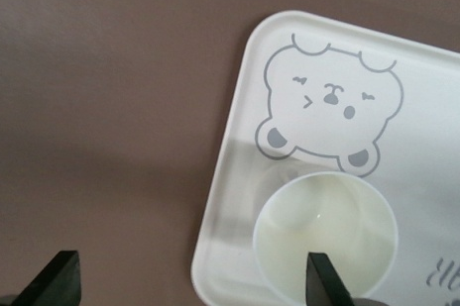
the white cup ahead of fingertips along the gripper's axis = 11.5cm
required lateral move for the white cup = Right
